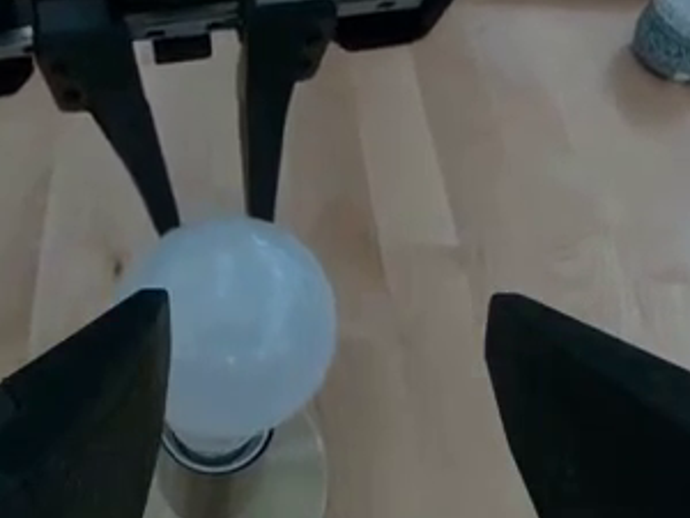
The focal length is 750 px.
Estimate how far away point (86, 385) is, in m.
0.07
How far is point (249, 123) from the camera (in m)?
0.24
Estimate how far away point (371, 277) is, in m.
0.39
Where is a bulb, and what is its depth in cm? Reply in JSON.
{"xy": [244, 284], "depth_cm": 19.6}
